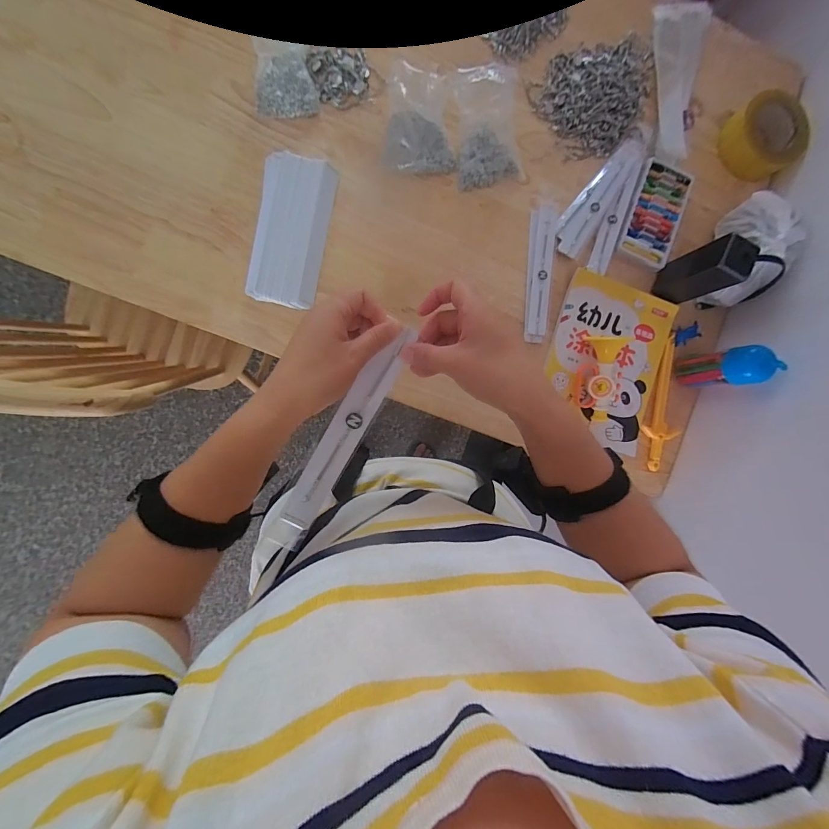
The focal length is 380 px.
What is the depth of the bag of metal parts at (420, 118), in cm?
55.7
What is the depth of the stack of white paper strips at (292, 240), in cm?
54.3
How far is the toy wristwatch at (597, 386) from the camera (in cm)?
59.0
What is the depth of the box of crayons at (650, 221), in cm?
61.8
